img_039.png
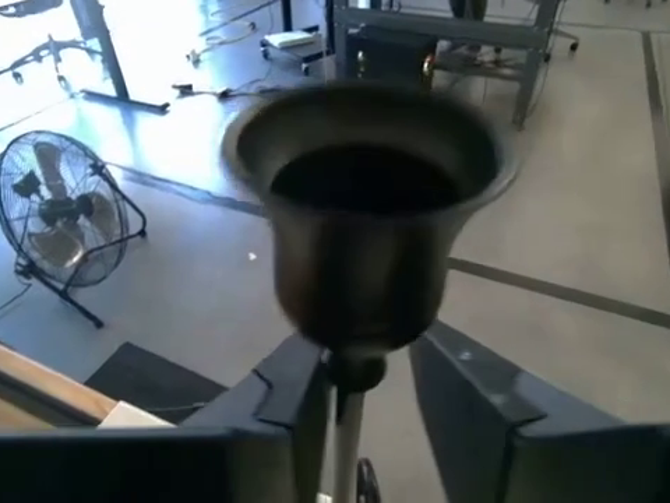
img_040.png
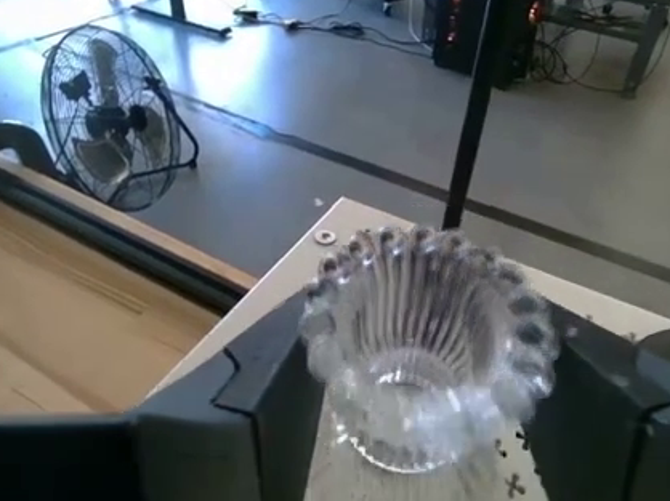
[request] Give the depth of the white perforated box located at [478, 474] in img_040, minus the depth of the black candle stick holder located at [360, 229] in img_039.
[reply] 8.4 centimetres
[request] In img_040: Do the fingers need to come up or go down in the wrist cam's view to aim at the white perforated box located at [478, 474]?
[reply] down
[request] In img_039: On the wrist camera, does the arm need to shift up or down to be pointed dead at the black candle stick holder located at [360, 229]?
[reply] up
